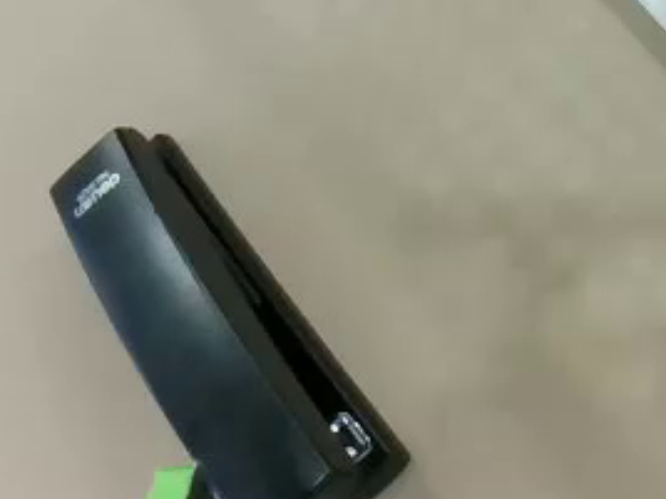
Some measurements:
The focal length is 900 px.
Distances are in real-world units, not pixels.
Please determine how far apart pixel <311, 212> and pixel <244, 346> are. Answer: 0.059 m
How much distance separates the camera from pixel <244, 346>? Answer: 0.204 m
Depth-wise, which is further back, pixel <289, 450> or pixel <456, 448>? Answer: pixel <456, 448>
